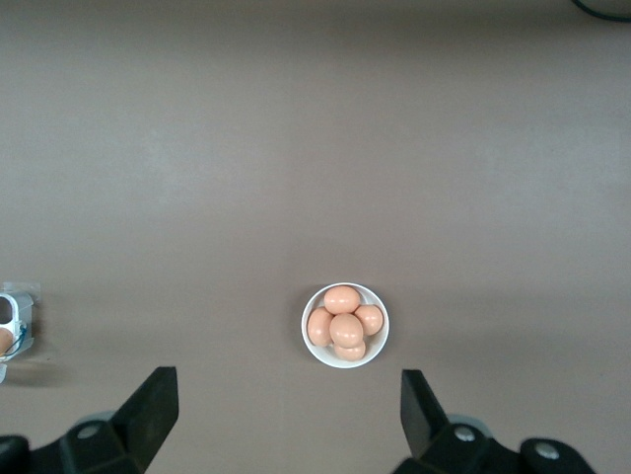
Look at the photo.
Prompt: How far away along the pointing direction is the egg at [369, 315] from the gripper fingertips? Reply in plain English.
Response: Ignoring sideways offset, the egg at [369, 315] is ahead of the fingertips along the gripper's pointing direction by 34.8 centimetres.

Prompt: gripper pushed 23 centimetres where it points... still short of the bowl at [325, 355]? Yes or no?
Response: Yes

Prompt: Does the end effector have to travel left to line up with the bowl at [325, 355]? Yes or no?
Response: No

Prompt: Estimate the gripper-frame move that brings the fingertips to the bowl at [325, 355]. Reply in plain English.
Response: In gripper coordinates, the offset from the fingertips to the bowl at [325, 355] is 2.5 centimetres right, 14.3 centimetres down and 35.0 centimetres forward.

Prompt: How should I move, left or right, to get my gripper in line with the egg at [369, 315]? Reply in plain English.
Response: In this image, the egg at [369, 315] sits on the gripper's right.

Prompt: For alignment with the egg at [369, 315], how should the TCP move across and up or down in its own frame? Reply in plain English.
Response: The in-plane displacement from the gripper axis to the egg at [369, 315] amounts to 8.4 centimetres right and 8.6 centimetres down.

